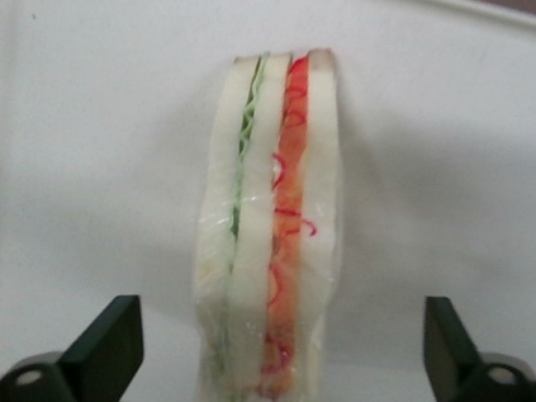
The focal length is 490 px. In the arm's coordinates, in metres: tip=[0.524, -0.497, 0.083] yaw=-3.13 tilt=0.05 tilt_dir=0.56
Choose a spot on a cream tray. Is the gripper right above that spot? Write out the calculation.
Cream tray: at (523, 166)
Spot straight below the gripper: (287, 304)
Gap right in the image ≈ 0.104 m
Gap up in the image ≈ 0.028 m
Image right, in the arm's axes = (cos(yaw), sin(yaw)) = (cos(-3.13), sin(-3.13)) = (-1.000, -0.012)
Image up, in the arm's axes = (-sin(yaw), cos(yaw)) = (0.012, -1.000)
Move = gap right · image right + gap up · image up = 0.104 · (-1.000, -0.012) + 0.028 · (0.012, -1.000) = (-0.104, -0.029) m
Target = tip + move = (0.524, -0.497) + (-0.104, -0.029) = (0.420, -0.526) m
Distance to move = √((-0.104)² + (-0.029)²) = 0.108 m
Lined up (within 0.02 m)? 0.108 ≥ 0.02, so no
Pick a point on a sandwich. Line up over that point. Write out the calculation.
Sandwich: at (270, 242)
Spot straight below the gripper: (287, 304)
Gap right in the image ≈ -0.007 m
Gap up in the image ≈ 0.018 m
Image right, in the arm's axes = (cos(yaw), sin(yaw)) = (cos(-3.13), sin(-3.13)) = (-1.000, -0.012)
Image up, in the arm's axes = (-sin(yaw), cos(yaw)) = (0.012, -1.000)
Move = gap right · image right + gap up · image up = -0.007 · (-1.000, -0.012) + 0.018 · (0.012, -1.000) = (0.007, -0.018) m
Target = tip + move = (0.524, -0.497) + (0.007, -0.018) = (0.531, -0.515) m
Distance to move = √(0.007² + (-0.018)²) = 0.019 m
Lined up before moving (within 0.02 m)? 0.019 < 0.02, so yes
